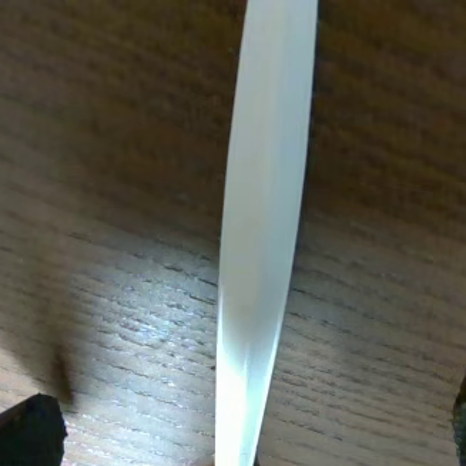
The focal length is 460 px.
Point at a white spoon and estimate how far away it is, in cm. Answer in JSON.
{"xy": [268, 140], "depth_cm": 6.5}
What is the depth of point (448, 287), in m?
0.079
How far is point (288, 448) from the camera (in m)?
0.103
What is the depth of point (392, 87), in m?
0.062
